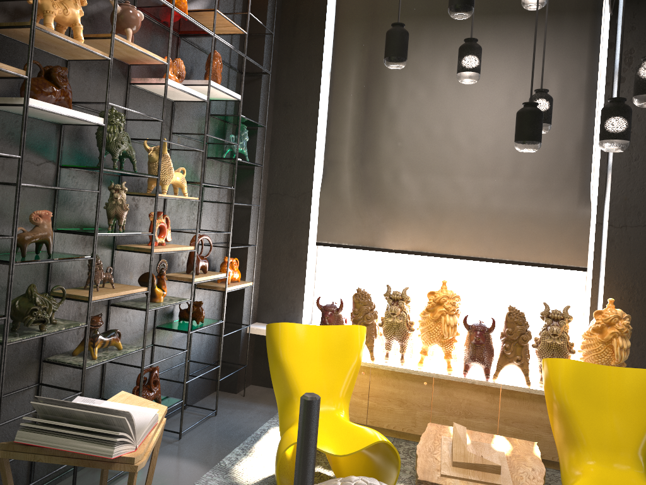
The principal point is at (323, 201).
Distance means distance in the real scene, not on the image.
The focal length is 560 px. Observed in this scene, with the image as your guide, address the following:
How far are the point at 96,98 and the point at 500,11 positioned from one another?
3190 mm

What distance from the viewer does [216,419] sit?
4.15 m

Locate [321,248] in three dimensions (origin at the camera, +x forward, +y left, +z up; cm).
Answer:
(517, 1, -43)

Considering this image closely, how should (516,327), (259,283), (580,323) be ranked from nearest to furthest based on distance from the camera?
(516,327), (580,323), (259,283)

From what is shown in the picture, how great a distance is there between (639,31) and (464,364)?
269 centimetres

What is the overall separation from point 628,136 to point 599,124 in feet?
7.26

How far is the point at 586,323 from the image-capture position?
4.33 meters

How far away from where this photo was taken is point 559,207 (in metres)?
4.32

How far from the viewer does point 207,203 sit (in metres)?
4.42

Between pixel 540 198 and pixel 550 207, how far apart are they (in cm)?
10

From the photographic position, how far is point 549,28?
4.40 meters

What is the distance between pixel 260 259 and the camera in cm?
504

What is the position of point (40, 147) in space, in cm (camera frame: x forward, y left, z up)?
(278, 141, 27)

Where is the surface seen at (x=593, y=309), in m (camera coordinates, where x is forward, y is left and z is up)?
(4.22, -2.05, -0.81)

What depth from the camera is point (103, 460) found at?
2.17m

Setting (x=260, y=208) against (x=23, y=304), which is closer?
(x=23, y=304)

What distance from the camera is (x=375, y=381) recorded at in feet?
13.4

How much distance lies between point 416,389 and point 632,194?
2081mm

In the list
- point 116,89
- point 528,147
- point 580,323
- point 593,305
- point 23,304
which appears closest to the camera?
point 23,304

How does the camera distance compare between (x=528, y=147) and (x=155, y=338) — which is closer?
(x=155, y=338)

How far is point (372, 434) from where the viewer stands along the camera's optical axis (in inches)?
118

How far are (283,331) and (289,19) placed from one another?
294 cm

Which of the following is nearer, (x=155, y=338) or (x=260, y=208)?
(x=155, y=338)
